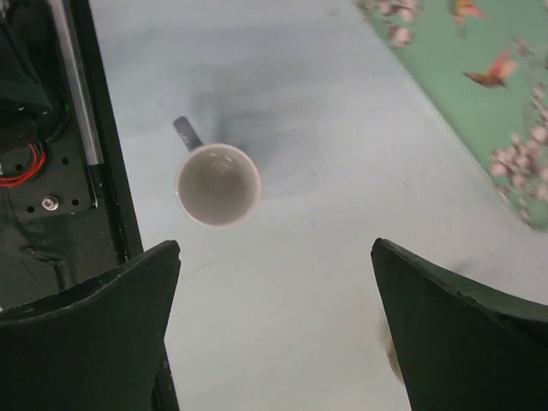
For alignment with the black base rail located at x=51, y=171, what lateral step should the arm take, in cm?
Left by 20.9 cm
How far apart are the jaw tips and the mug located at x=217, y=184, in cm?
About 20.5 cm
The black base rail located at x=51, y=171 is how far from the camera, in cm?
About 30.8 cm
